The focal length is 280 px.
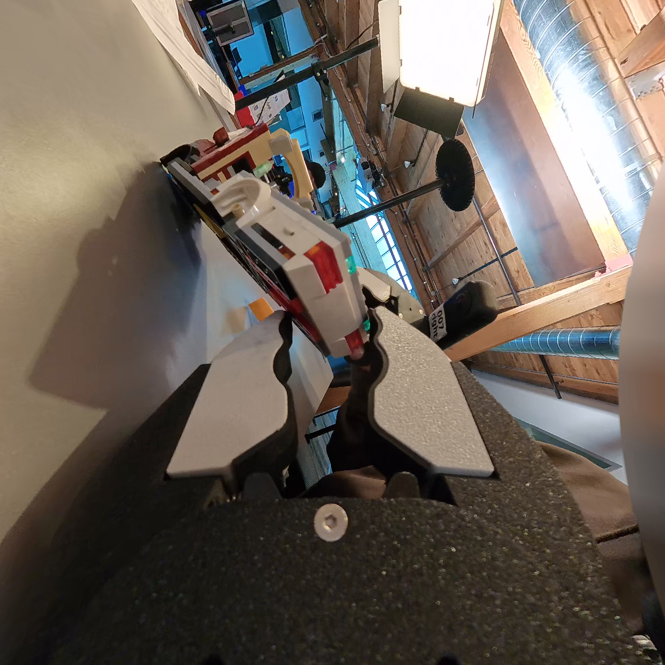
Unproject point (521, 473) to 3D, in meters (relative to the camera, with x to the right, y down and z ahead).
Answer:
(0.041, 0.031, 0.061)

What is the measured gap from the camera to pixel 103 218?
117 mm

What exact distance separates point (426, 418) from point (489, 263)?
5014mm

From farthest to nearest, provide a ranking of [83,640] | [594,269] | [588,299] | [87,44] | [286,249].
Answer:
1. [594,269]
2. [588,299]
3. [87,44]
4. [286,249]
5. [83,640]

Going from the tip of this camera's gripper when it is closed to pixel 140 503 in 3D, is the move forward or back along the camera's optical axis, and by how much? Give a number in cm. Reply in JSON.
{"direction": "back", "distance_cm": 8.8}

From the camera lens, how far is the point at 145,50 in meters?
0.26

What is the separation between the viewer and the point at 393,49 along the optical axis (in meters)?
0.74

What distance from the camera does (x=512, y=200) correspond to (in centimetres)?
212.4

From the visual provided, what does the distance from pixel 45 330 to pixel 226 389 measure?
5.1cm

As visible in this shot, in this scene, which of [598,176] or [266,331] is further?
[598,176]

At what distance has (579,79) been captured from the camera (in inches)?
60.99

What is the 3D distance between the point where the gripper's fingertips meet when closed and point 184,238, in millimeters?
120

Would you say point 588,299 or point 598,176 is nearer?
point 598,176

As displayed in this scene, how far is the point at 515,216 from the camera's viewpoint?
212.0 centimetres

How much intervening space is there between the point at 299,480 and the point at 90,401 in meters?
0.27

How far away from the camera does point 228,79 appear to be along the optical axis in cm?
421.5

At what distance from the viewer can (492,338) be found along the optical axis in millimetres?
1869

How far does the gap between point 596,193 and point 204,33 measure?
327.4 cm

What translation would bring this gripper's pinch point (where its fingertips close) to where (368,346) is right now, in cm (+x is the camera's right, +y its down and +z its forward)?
(3.8, 2.5, 14.9)

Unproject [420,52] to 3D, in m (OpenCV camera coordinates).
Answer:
(0.228, -0.721, 0.720)

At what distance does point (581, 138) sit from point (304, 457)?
236.4 cm

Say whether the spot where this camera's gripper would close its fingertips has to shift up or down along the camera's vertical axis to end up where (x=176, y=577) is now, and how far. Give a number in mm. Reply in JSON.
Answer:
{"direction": "down", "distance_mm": 48}

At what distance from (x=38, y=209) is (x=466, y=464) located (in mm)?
145

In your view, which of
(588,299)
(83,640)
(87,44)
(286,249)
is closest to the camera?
(83,640)

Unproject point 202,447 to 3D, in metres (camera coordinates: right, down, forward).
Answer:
(-0.031, 0.027, 0.067)

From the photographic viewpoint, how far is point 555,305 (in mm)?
1857

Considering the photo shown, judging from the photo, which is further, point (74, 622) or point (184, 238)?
point (184, 238)
